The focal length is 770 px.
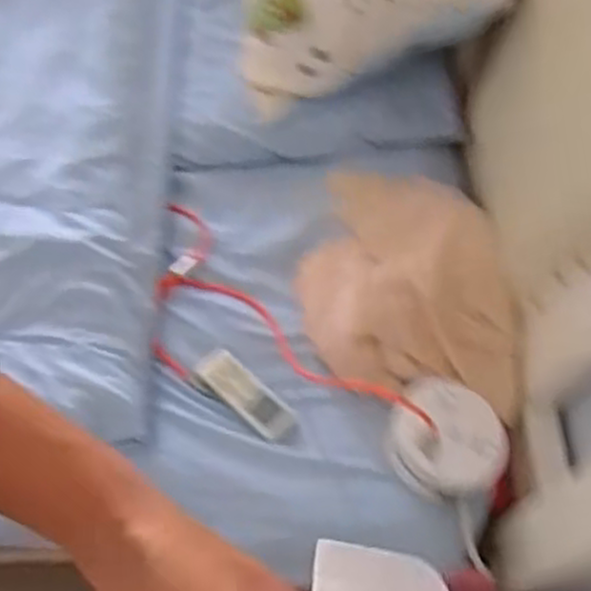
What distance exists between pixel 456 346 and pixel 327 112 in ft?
1.188

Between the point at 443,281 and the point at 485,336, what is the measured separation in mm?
74

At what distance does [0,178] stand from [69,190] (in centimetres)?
9.2

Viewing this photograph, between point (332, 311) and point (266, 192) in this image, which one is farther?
point (266, 192)

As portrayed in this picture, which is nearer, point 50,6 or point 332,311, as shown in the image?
point 332,311

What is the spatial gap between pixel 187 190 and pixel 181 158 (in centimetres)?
4.5

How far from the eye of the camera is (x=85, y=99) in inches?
39.76

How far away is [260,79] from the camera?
993 mm

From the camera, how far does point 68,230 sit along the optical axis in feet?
2.960

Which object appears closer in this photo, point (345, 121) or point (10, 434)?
point (10, 434)

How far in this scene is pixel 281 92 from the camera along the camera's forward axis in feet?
3.269

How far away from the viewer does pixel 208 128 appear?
1.024 meters

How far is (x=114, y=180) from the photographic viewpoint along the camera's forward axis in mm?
957

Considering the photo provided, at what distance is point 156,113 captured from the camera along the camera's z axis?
1039 millimetres

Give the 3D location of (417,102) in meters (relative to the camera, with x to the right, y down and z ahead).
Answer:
(0.158, -0.255, 0.984)

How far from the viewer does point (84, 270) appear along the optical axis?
34.87 inches

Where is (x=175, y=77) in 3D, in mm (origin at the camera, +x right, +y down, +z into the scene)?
(-173, -316, 1069)

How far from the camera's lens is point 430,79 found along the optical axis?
3.156 ft

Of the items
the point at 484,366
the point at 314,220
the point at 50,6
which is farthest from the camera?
the point at 50,6

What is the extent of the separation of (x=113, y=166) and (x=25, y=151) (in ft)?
0.375

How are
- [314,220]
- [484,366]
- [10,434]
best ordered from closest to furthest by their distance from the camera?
[10,434], [484,366], [314,220]

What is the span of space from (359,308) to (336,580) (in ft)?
1.882

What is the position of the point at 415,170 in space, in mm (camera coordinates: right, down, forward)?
(161, -172, 1024)
